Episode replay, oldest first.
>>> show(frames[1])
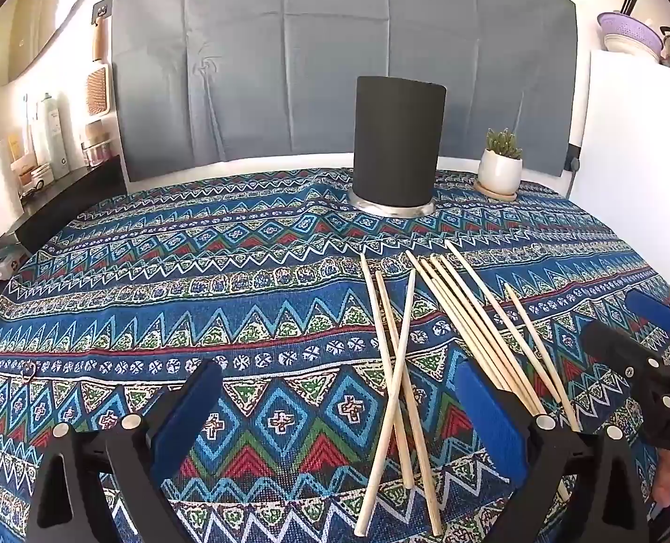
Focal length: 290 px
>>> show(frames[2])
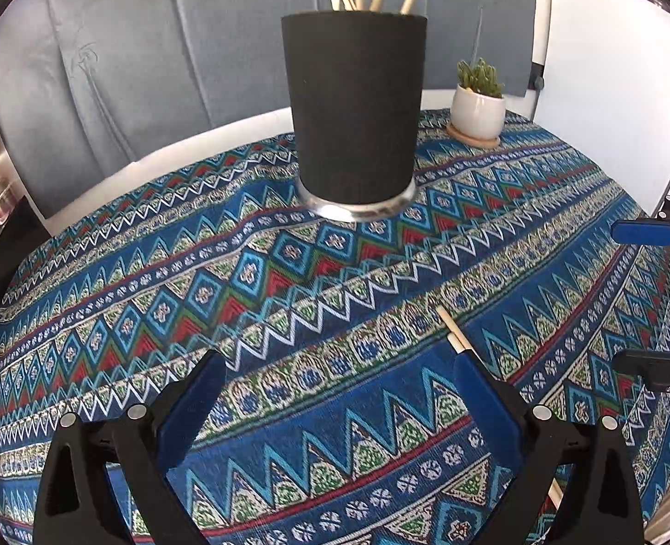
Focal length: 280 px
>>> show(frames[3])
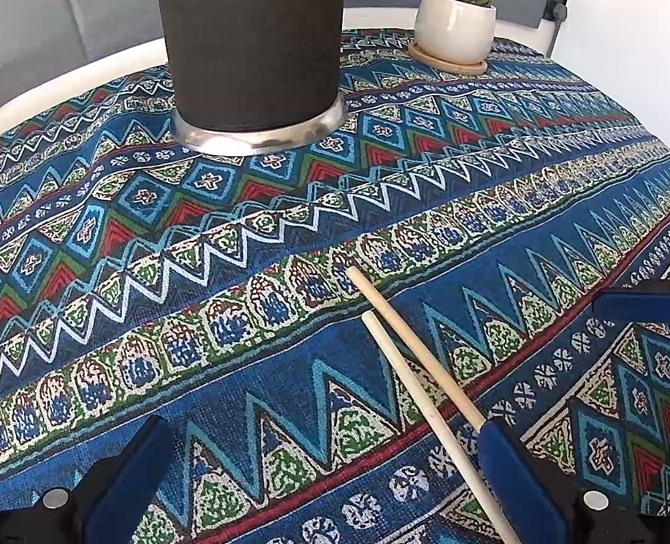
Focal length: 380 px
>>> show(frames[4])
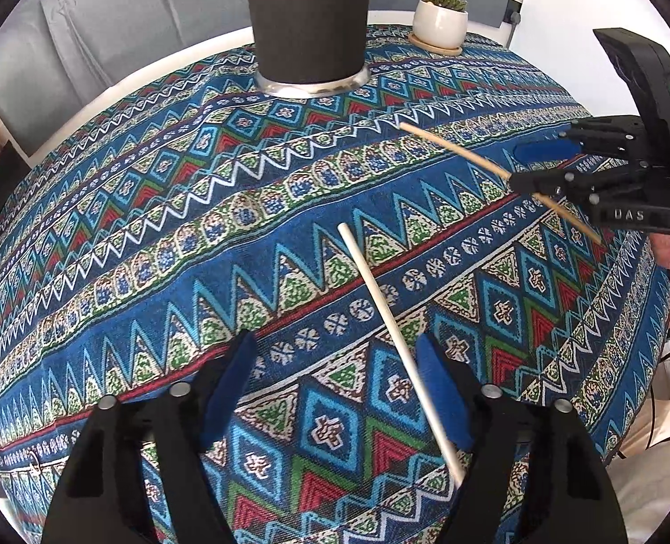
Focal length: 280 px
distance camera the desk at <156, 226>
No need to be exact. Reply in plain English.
The z-distance from the camera to the desk at <156, 226> is 151 millimetres.
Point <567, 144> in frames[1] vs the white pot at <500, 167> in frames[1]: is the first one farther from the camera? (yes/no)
yes
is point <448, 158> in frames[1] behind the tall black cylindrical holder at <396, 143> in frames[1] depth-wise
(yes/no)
yes
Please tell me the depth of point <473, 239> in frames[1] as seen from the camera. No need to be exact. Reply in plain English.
Point <473, 239> in frames[1] has a depth from the camera of 294 millimetres.
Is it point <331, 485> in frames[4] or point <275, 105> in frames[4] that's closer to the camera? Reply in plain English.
Between point <331, 485> in frames[4] and point <275, 105> in frames[4], the one that comes first in depth is point <331, 485> in frames[4].
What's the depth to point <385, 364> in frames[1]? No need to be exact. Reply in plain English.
The range from the camera to point <385, 364> in frames[1] is 163 millimetres.
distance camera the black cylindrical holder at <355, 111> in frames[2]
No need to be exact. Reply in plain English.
From where the picture was taken, the black cylindrical holder at <355, 111> in frames[2] is about 168 millimetres away.
